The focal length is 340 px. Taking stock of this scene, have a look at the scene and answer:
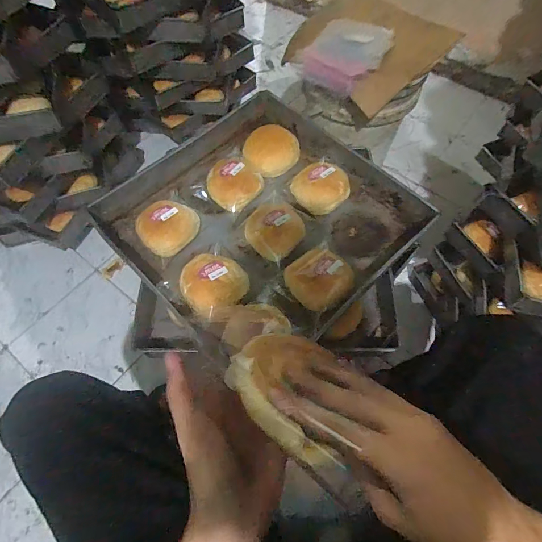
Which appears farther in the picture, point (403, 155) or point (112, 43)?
point (403, 155)

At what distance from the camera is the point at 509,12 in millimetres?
1078

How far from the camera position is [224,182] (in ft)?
1.906

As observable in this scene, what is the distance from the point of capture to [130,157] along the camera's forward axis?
1069 mm

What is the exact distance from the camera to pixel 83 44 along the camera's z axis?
86.8cm

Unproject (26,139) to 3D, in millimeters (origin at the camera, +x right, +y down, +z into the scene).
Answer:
(-557, -300, 790)

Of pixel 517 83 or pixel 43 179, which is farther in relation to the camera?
pixel 517 83

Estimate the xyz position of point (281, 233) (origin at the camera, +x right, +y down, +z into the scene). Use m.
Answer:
(0.017, -0.058, 0.540)

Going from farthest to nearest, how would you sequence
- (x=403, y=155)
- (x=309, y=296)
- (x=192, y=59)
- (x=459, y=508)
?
(x=403, y=155) → (x=192, y=59) → (x=309, y=296) → (x=459, y=508)

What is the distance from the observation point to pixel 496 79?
4.082 feet

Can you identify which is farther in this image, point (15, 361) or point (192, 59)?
point (192, 59)

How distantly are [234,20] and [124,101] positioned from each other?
0.399 metres

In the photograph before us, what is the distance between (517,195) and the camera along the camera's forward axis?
0.638 meters

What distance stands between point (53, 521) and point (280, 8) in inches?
72.74

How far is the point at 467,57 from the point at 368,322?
1221 millimetres

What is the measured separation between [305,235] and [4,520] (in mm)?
851

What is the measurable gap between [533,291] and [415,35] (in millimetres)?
631

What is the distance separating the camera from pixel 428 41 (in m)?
0.783

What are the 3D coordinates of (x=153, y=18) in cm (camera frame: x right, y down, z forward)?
(-30.7, -65.8, 89.7)

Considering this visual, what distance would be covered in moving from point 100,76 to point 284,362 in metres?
1.015

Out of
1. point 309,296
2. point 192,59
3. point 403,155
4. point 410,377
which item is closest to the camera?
point 309,296

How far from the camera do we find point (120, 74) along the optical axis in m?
0.958

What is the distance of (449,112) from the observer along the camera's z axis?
1.287 meters
